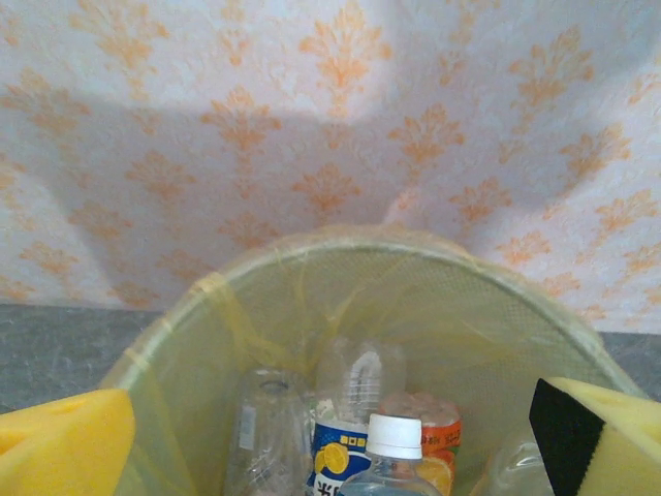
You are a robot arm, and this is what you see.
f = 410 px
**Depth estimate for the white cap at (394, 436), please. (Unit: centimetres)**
22.3 cm

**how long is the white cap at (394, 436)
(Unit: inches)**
1.2 in

